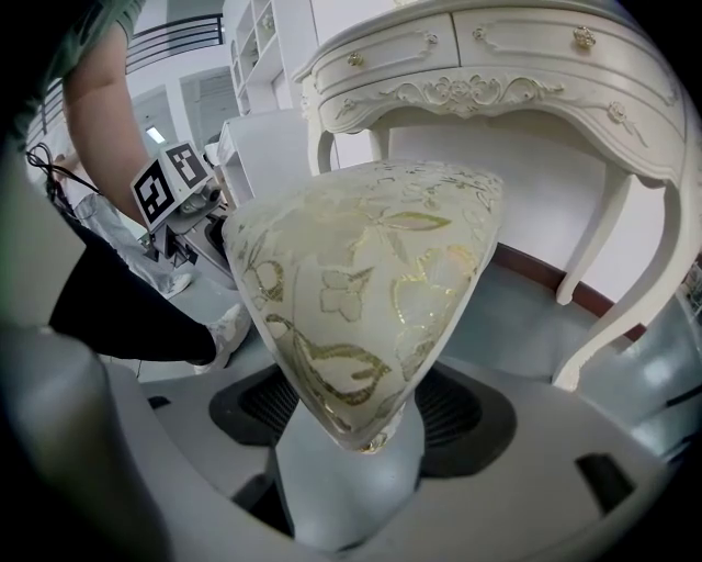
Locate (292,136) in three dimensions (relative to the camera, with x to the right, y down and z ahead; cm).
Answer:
(-32.2, -72.9, 66.9)

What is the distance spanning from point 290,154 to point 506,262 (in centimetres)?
115.9

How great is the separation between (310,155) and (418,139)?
44.6 centimetres

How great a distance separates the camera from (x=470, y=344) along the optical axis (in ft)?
1.324

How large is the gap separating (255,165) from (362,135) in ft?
1.894

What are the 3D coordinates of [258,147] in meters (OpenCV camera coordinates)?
(-0.457, -0.617, 0.596)

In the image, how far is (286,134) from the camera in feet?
2.118

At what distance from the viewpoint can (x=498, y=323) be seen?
431mm

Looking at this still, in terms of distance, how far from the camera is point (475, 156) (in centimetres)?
44.5

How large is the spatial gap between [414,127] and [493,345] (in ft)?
2.768

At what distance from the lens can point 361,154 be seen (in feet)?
2.637

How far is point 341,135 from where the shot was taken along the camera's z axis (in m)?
0.801

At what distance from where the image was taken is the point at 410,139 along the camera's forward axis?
561mm

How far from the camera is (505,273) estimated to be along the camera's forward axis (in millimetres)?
562
